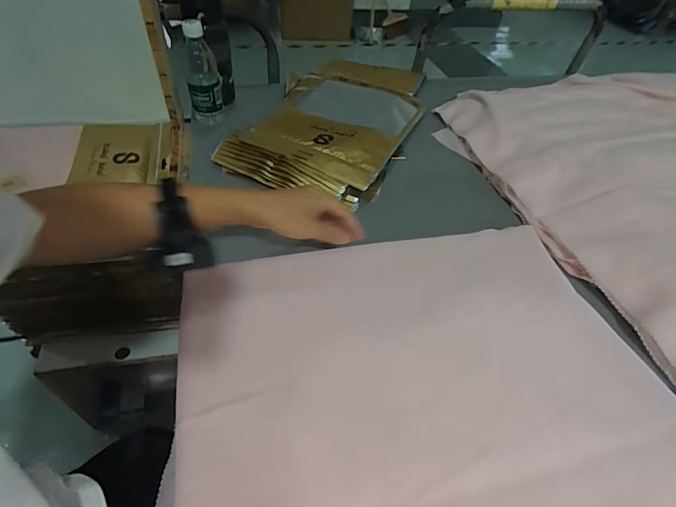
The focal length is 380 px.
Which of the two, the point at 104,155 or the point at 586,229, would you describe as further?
the point at 104,155

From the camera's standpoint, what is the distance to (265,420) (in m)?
0.386

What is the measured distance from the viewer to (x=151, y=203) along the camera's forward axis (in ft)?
1.330

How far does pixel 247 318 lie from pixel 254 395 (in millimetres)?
96

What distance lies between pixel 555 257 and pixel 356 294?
1.003 ft

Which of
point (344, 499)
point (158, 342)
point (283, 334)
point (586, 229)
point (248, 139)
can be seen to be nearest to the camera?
point (344, 499)

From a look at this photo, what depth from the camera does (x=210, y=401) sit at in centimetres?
39.2

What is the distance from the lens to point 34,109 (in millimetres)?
689

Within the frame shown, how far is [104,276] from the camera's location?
708 millimetres

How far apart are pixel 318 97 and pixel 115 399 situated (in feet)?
3.031

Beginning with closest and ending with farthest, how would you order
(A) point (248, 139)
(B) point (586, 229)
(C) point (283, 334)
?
(C) point (283, 334), (B) point (586, 229), (A) point (248, 139)

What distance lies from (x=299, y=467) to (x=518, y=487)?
20.2 centimetres

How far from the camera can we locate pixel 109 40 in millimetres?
612

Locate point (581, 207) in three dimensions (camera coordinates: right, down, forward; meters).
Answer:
(0.372, -0.071, 0.586)

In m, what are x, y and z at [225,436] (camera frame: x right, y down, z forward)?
(-0.110, 0.178, 0.371)

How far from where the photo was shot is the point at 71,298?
2.402 feet

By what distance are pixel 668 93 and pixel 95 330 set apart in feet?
4.432

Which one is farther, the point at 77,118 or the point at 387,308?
the point at 77,118

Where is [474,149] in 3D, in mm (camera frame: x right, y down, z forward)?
(261, -199, 731)

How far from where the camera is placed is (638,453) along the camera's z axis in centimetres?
37.3

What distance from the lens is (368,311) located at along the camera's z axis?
48.2 cm

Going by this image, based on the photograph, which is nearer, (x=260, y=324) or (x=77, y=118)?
(x=260, y=324)

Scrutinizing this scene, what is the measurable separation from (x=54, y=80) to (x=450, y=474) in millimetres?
842
